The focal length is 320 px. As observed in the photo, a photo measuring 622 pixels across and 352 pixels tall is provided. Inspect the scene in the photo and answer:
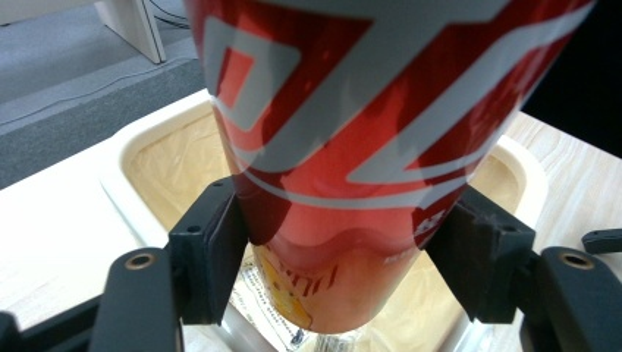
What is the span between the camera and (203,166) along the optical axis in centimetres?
18.4

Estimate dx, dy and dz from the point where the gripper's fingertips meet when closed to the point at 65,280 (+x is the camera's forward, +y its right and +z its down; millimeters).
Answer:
(129, -198, 73)

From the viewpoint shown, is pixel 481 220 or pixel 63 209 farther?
pixel 63 209

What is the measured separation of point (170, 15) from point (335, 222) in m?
2.108

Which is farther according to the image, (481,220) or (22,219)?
(22,219)

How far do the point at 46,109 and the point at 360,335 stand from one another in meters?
1.529

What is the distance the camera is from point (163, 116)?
0.148m

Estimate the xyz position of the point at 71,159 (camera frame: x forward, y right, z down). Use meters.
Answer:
(0.319, -0.243, -0.017)

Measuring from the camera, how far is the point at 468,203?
8.1 centimetres

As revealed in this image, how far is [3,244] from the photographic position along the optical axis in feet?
0.843

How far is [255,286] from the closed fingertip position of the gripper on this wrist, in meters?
0.163

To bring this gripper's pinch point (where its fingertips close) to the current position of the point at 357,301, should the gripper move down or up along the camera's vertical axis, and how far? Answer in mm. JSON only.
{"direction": "down", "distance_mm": 26}

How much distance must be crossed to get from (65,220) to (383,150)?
32.3 centimetres

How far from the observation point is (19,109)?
4.039ft

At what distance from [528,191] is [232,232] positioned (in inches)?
5.15

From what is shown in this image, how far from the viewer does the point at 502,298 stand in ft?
0.236

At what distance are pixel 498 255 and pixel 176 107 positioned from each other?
0.471ft

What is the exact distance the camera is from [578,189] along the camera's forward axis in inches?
13.46

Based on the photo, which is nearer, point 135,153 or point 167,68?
point 135,153

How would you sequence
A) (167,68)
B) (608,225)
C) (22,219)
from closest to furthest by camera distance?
(22,219)
(608,225)
(167,68)

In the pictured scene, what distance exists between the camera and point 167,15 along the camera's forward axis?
178.0 centimetres

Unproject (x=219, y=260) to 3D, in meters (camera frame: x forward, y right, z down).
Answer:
(0.073, -0.021, 0.019)

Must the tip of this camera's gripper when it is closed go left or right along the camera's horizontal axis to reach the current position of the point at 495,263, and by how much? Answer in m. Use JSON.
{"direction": "right", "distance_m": 0.031}

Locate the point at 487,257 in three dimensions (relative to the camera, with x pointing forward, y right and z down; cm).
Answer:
(7.1, 4.0, 1.8)

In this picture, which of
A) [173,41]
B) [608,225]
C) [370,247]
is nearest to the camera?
[370,247]

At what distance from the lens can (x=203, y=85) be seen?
1419 millimetres

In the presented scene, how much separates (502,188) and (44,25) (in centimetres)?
220.7
